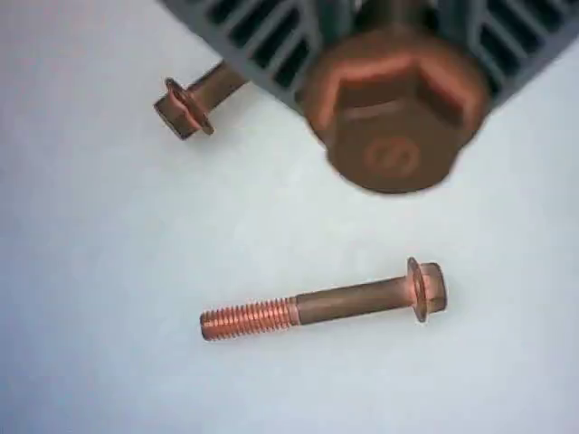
Find the distance between the white sheet @ 109,271 and the camera. Use metres. Reply in plain English.

The white sheet @ 109,271 sits about 0.292 metres away.

Estimate depth: the spot at pixel 404,245. Use metres. Reply in plain English.

The spot at pixel 404,245 sits about 0.274 metres away.

Calculate the distance from the spot at pixel 28,136 to the white sheet @ 109,271. Use metres. Reply in plain English.

0.109 metres

